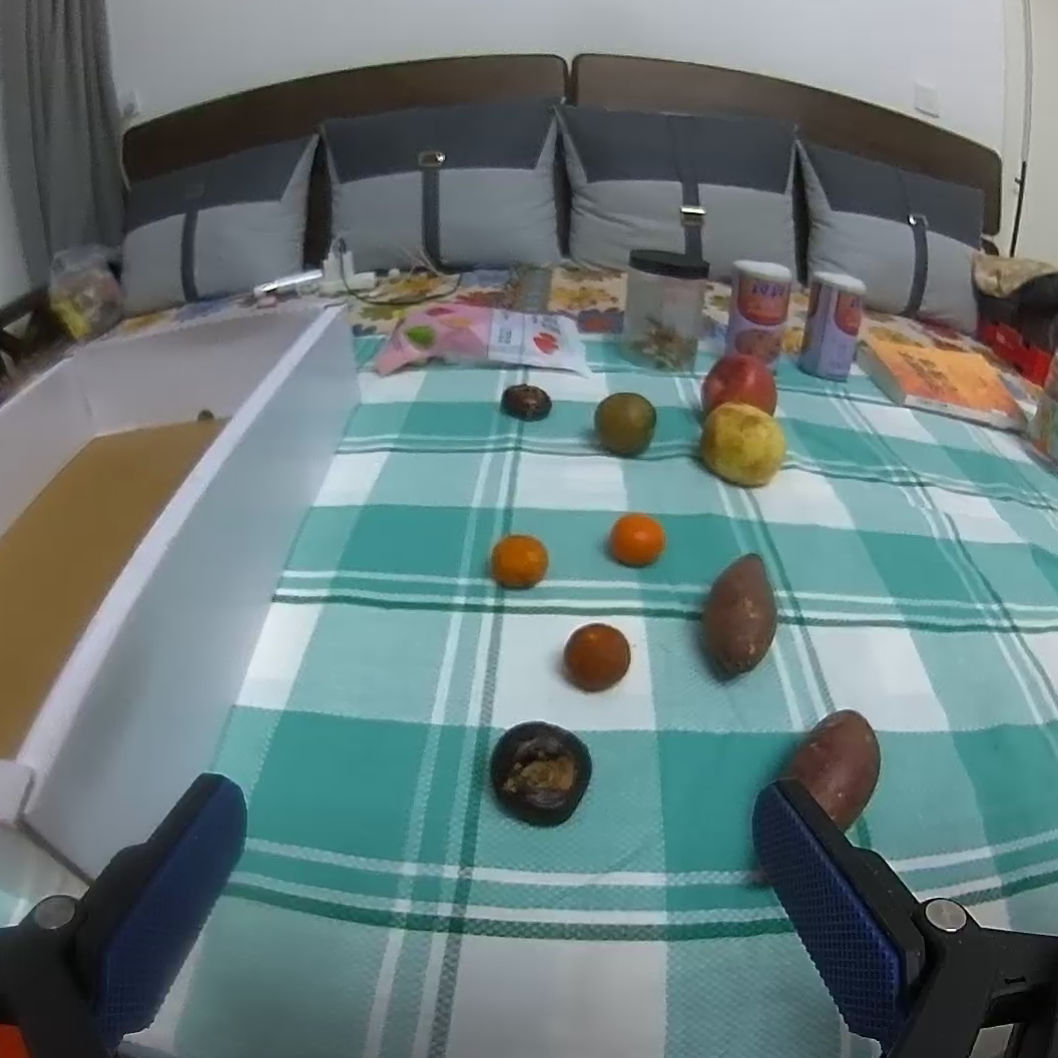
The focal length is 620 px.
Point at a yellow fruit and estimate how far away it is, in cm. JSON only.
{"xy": [744, 444], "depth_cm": 39.7}
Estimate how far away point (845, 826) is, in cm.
20.6
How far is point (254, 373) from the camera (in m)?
0.490
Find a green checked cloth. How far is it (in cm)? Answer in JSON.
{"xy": [604, 905], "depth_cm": 21.3}
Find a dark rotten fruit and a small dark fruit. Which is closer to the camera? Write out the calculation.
Dark rotten fruit: pixel (541, 771), depth ≈ 23.6 cm
Small dark fruit: pixel (526, 401), depth ≈ 49.7 cm
Comparison: 23.6 < 49.7
Answer: dark rotten fruit
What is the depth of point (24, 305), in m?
1.084
